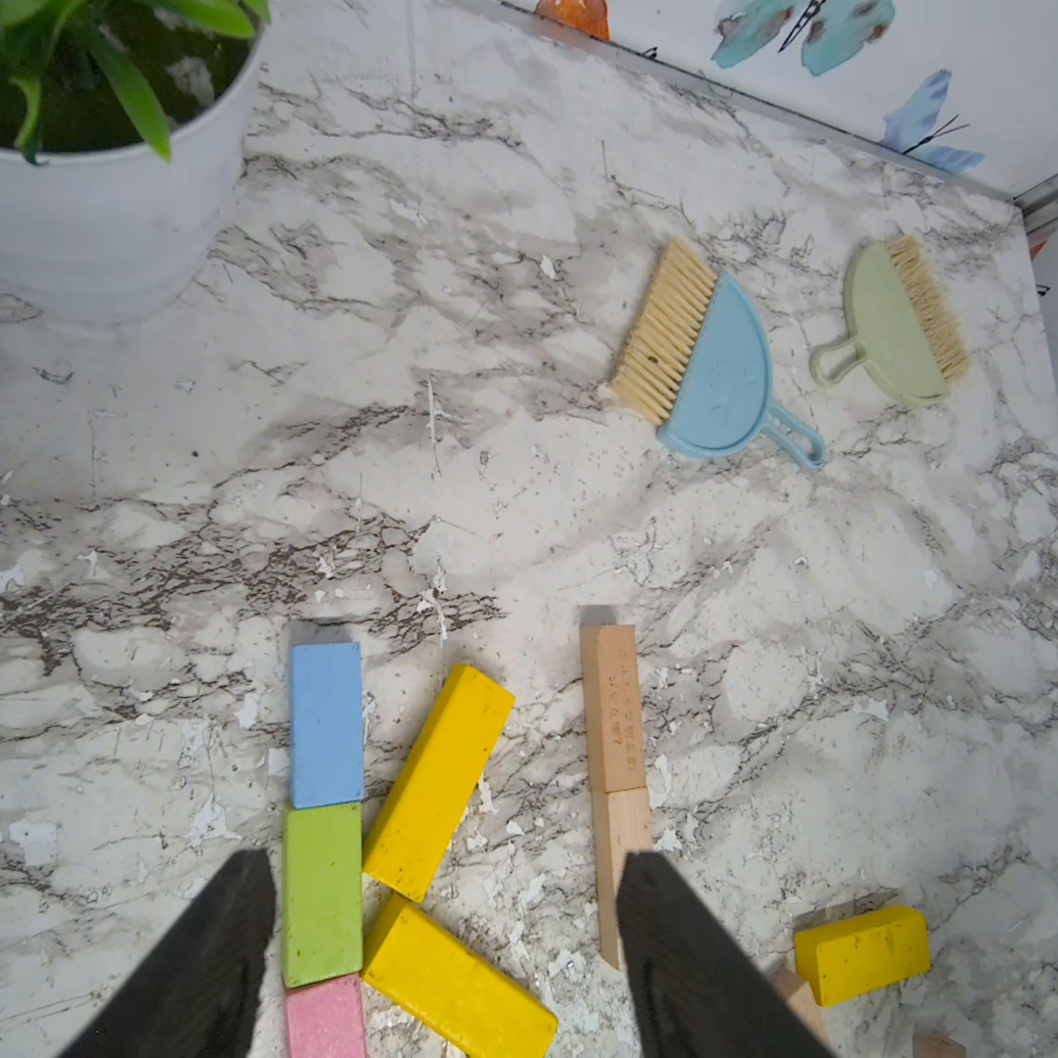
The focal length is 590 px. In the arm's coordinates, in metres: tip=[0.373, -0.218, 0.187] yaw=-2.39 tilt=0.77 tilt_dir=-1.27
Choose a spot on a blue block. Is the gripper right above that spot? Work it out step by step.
Blue block: at (324, 666)
Going straight down, the gripper lands at: (289, 753)
Gap right in the picture ~ 0.012 m
Gap up in the picture ~ 0.032 m
Picture right, in the arm's axes = (cos(yaw), sin(yaw)) = (cos(-2.39), sin(-2.39)) = (-0.731, -0.683)
Picture up, in the arm's axes = (-sin(yaw), cos(yaw)) = (0.683, -0.731)
Move = gap right * picture right + gap up * picture up = 0.012 * (-0.731, -0.683) + 0.032 * (0.683, -0.731) = (0.013, -0.032) m
Target = tip + move = (0.373, -0.218) + (0.013, -0.032) = (0.386, -0.250) m
Length of the move = sqrt(0.013**2 + (-0.032)**2) = 0.035 m
Lined up (within 0.02 m)? 0.035 >= 0.02, so no
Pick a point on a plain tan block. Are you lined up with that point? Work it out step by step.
Plain tan block: at (606, 641)
Going straight down, the gripper lands at: (289, 753)
Gap right in the picture ~ 0.153 m
Gap up in the picture ~ 0.043 m
Picture right, in the arm's axes = (cos(yaw), sin(yaw)) = (cos(-2.39), sin(-2.39)) = (-0.731, -0.683)
Picture up, in the arm's axes = (-sin(yaw), cos(yaw)) = (0.683, -0.731)
Move = gap right * picture right + gap up * picture up = 0.153 * (-0.731, -0.683) + 0.043 * (0.683, -0.731) = (-0.082, -0.136) m
Target = tip + move = (0.373, -0.218) + (-0.082, -0.136) = (0.291, -0.354) m
Length of the move = sqrt((-0.082)**2 + (-0.136)**2) = 0.159 m
Lined up (within 0.02 m)? 0.159 >= 0.02, so no
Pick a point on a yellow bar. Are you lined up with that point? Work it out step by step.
Yellow bar: at (435, 784)
Going straight down, the gripper lands at: (289, 753)
Gap right in the picture ~ 0.063 m
Gap up in the picture ~ -0.015 m
Picture right, in the arm's axes = (cos(yaw), sin(yaw)) = (cos(-2.39), sin(-2.39)) = (-0.731, -0.683)
Picture up, in the arm's axes = (-sin(yaw), cos(yaw)) = (0.683, -0.731)
Move = gap right * picture right + gap up * picture up = 0.063 * (-0.731, -0.683) + (-0.015) * (0.683, -0.731) = (-0.056, -0.032) m
Target = tip + move = (0.373, -0.218) + (-0.056, -0.032) = (0.317, -0.250) m
Length of the move = sqrt((-0.056)**2 + (-0.032)**2) = 0.064 m
Lined up (within 0.02 m)? 0.064 >= 0.02, so no
